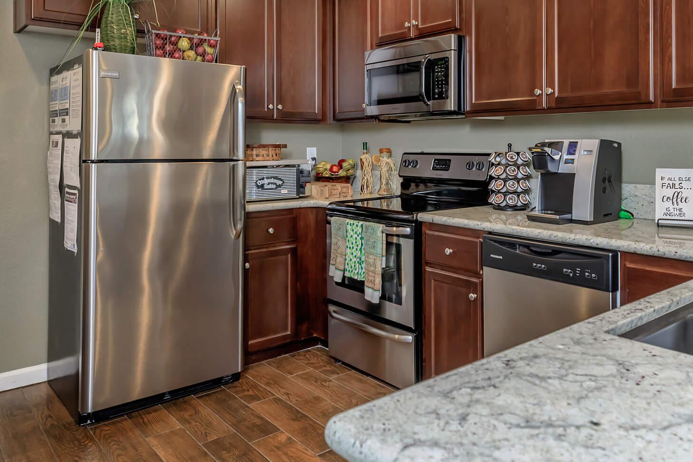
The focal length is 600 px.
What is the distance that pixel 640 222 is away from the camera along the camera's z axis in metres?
2.47

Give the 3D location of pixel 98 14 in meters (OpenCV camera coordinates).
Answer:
(-1.20, -1.07, 3.11)

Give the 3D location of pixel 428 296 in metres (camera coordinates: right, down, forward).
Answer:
(0.39, 0.31, 2.82)

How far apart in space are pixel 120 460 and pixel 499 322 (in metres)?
1.55

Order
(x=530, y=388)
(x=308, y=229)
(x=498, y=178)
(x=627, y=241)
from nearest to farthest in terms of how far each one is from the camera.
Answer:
(x=530, y=388) → (x=627, y=241) → (x=498, y=178) → (x=308, y=229)

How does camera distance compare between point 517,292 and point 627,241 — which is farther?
point 517,292

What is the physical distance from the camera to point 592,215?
2.33 m

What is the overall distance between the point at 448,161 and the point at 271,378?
4.97 ft

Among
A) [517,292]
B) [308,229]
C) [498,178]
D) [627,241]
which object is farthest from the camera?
[308,229]

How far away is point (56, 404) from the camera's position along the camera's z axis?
121 inches

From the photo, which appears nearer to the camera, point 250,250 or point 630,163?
point 630,163

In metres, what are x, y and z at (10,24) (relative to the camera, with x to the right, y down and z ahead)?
(-1.63, -1.02, 3.16)

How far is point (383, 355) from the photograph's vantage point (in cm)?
307

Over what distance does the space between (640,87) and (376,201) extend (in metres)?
1.66

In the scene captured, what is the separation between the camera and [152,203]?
2830 mm

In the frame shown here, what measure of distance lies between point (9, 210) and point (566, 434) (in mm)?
3245

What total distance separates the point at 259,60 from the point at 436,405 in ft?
10.4

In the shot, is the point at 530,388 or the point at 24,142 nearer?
the point at 530,388

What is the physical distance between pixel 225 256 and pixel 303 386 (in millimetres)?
750

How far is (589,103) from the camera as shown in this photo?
2.36 metres

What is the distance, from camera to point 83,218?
107 inches

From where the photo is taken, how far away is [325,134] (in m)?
4.23

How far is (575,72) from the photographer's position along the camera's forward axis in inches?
94.9
